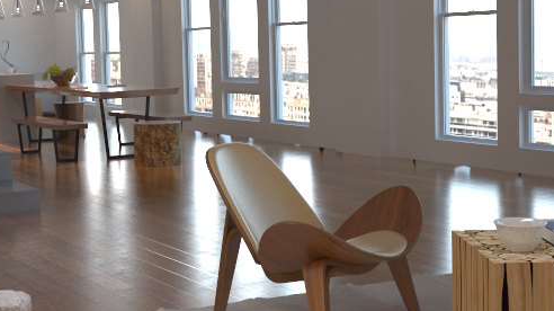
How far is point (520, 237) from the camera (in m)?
2.927
